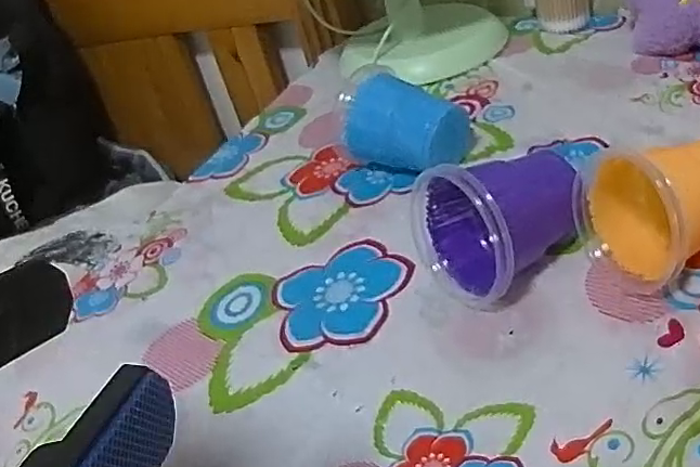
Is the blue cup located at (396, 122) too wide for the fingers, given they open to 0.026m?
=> yes
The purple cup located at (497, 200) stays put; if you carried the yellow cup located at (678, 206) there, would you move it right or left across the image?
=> left
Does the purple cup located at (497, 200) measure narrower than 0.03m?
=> no
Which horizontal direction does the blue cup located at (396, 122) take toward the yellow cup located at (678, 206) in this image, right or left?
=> right
